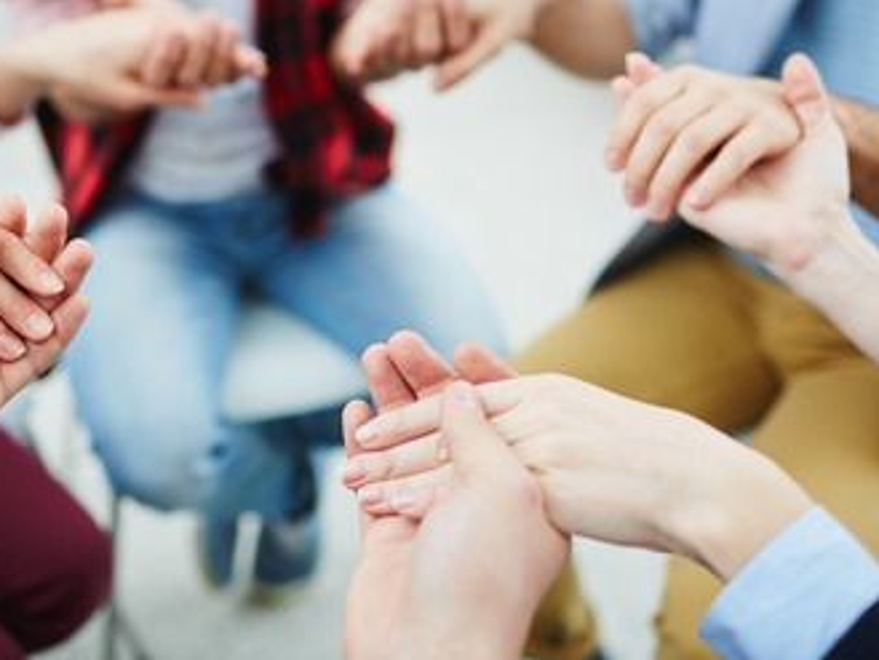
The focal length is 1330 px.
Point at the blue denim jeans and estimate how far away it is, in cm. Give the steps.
Pixel: (199, 311)
Edge pixels: (81, 412), (444, 236)
Apparent span = sqrt((444 - 81)^2 + (412 - 236)^2) = 403 px
Actual span ≈ 43.1 cm
Depth = focal length * actual span / apparent span = 1330 * 43.1 / 403 = 142.2 cm
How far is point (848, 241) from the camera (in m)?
1.13
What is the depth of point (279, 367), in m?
1.39
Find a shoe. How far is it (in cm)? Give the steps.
Pixel: (287, 559)
Edge pixels: (265, 605), (311, 511)
Apparent span = sqrt((311 - 265)^2 + (605 - 511)^2) = 105 px
Actual span ≈ 12.8 cm
Depth = focal length * actual span / apparent span = 1330 * 12.8 / 105 = 162.1 cm
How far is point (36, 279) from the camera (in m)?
1.09
